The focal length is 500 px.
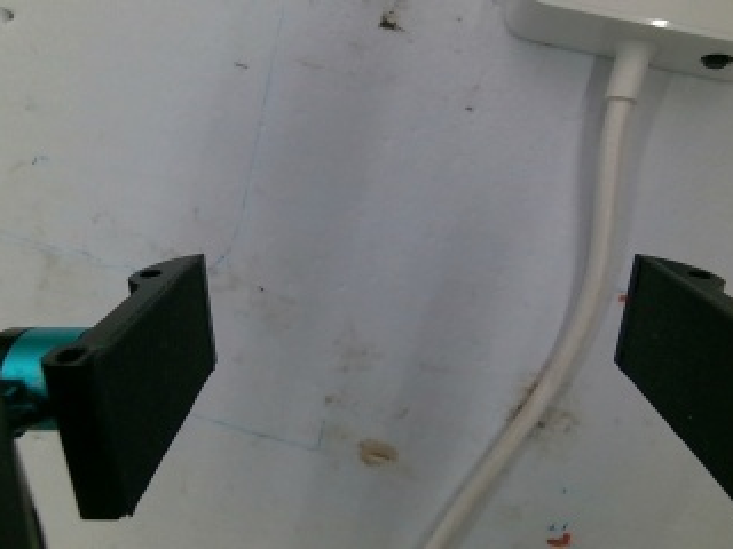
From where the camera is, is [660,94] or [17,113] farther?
[17,113]

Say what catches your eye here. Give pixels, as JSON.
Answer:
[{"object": "cord", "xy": [585, 298]}]

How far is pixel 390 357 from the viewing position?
195 mm

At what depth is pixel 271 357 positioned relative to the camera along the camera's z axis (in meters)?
0.201

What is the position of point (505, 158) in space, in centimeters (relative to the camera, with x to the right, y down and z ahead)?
(5.0, -4.2, 18.0)

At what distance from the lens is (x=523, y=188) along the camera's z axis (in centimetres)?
18.0

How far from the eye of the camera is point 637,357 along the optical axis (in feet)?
0.350

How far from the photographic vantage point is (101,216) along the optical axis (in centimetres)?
20.5

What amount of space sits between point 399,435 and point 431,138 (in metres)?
0.116

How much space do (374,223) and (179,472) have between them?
0.136m

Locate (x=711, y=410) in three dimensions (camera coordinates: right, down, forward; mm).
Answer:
(57, 23, 81)

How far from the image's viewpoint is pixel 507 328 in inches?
7.37

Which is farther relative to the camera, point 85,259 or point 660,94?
point 85,259

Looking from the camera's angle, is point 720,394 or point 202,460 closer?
point 720,394

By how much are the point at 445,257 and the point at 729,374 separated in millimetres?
116

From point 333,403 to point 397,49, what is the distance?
13.8 centimetres

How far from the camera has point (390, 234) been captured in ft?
0.620

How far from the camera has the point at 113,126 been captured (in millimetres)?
200
